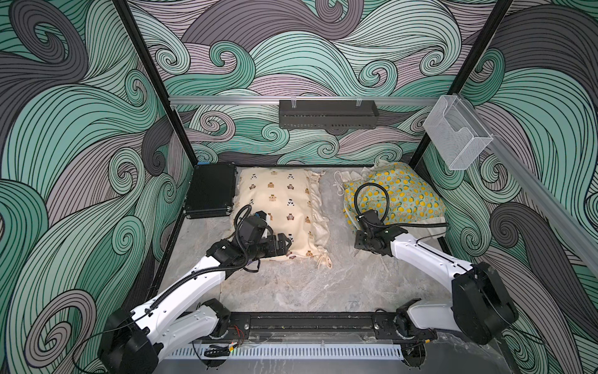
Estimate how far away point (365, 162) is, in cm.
127.0
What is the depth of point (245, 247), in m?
0.591
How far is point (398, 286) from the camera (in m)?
0.836
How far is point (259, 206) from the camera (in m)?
0.937
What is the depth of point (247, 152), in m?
1.233
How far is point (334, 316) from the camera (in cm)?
77.9
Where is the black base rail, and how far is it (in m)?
(360, 328), 0.757 m
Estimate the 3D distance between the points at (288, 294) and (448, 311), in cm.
50.0
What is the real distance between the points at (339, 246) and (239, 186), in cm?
51.6
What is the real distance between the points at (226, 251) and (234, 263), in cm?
3.5
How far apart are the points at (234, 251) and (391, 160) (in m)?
1.020
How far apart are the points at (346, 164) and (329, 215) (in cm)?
37.3
